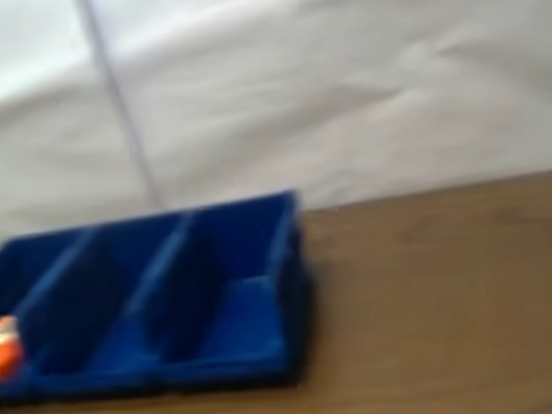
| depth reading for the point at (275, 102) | 58.8cm. |
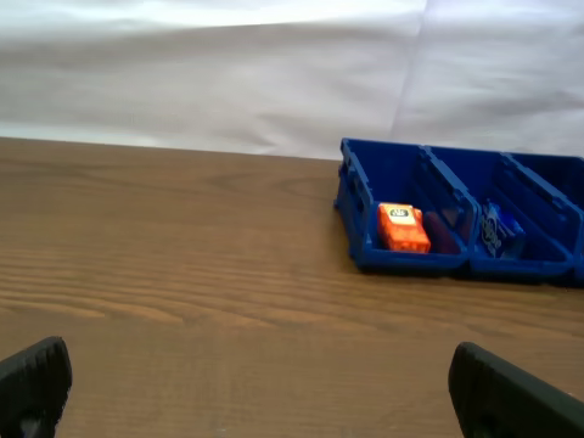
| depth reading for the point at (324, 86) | 56.5cm. |
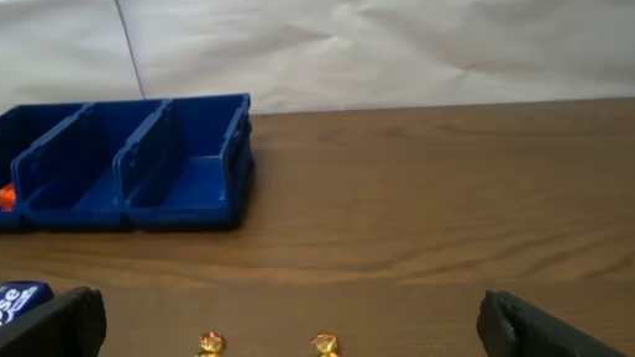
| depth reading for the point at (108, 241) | 37.9cm. |
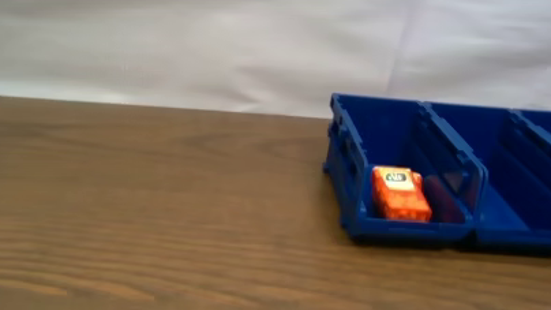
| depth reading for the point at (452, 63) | 60.9cm. |
